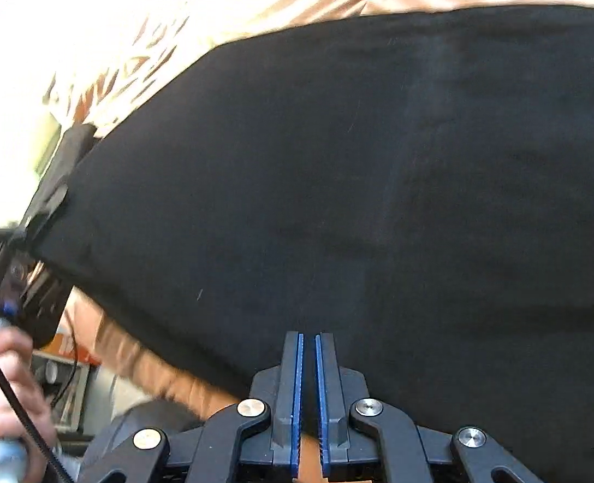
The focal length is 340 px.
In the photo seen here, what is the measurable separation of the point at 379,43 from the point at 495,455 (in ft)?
0.84

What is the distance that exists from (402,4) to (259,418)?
33.9 centimetres

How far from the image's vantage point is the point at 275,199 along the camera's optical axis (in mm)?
192

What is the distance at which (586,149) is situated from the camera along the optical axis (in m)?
0.12

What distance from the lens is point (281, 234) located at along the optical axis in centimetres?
18.0

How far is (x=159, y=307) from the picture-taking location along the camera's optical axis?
0.18 meters

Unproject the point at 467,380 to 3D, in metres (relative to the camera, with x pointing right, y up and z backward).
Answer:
(0.065, -0.052, -0.114)

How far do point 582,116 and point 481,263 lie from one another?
0.11 m

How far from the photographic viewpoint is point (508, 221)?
133 mm

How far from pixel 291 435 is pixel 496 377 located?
85mm

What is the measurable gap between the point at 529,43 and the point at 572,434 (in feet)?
0.75

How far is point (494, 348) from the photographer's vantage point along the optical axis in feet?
0.38

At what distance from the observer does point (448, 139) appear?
16.4 centimetres

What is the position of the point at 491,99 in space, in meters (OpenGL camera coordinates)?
(0.108, 0.082, -0.164)

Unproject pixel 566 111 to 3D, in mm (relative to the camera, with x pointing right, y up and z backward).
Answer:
(144, 73, -138)

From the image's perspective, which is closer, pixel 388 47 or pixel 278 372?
pixel 278 372

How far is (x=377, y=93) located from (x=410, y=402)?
17.6 centimetres

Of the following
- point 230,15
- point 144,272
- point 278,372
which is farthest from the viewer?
point 230,15

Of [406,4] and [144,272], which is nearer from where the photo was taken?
[144,272]

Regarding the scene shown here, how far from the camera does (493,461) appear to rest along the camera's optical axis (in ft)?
0.18

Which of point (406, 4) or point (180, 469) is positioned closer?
point (180, 469)

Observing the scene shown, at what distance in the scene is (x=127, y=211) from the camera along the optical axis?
0.22 metres

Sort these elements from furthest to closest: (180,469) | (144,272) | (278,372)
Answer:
(144,272) → (278,372) → (180,469)
